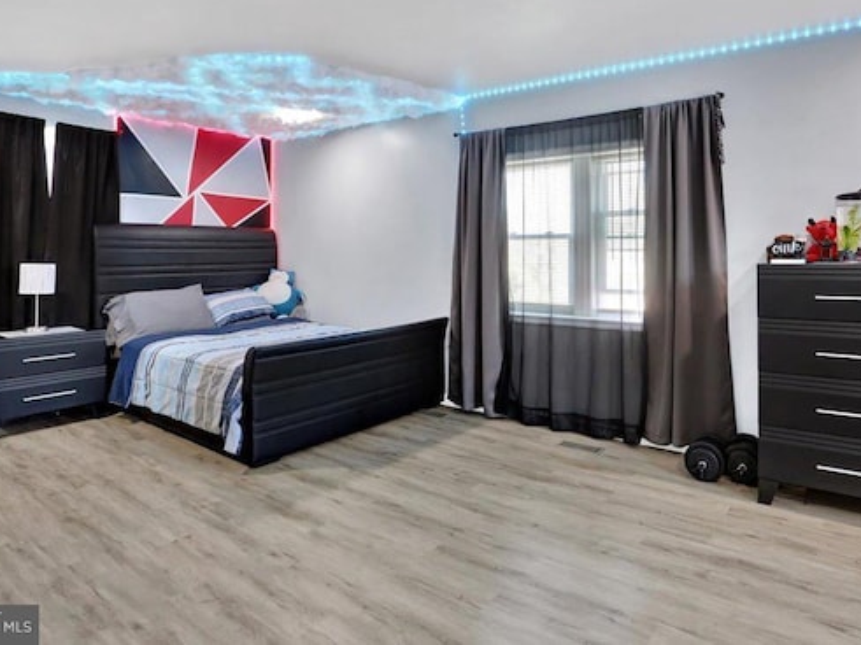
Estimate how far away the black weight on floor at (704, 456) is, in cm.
299.0
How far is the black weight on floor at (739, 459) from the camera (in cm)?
293.2
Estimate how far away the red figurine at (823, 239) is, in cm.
273.2
